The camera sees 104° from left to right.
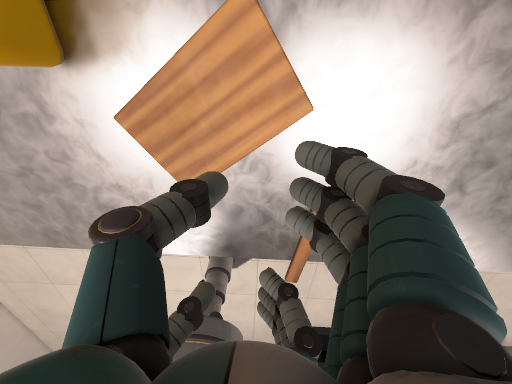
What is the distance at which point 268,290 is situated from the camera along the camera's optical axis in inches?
10.20

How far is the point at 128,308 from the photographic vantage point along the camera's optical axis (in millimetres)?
80

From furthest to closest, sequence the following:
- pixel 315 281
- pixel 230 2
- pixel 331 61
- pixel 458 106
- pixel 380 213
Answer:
pixel 315 281
pixel 458 106
pixel 331 61
pixel 230 2
pixel 380 213

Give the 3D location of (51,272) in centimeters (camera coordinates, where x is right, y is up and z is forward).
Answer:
(-229.0, -90.1, 223.1)

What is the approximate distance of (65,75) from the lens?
44.1 cm

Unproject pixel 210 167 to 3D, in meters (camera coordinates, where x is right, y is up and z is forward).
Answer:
(-0.121, 0.065, 0.529)

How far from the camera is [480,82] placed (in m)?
0.422

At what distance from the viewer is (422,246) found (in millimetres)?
67

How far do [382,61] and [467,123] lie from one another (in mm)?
263

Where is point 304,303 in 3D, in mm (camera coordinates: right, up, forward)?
(578, -1329, 2375)

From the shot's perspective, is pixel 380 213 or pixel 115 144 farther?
pixel 115 144

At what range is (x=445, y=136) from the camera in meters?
0.481

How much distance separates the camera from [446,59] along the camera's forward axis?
1.323 feet

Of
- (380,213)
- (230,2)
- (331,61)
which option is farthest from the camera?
(331,61)

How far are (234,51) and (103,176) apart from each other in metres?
0.489

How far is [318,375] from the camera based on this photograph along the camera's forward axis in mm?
38

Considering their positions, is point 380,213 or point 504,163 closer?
point 380,213

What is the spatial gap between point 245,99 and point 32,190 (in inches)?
27.59

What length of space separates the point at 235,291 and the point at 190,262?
651mm

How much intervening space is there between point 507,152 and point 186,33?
2.625ft

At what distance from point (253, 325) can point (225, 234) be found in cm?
260.0

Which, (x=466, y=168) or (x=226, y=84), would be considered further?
(x=466, y=168)

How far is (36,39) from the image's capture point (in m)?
0.354
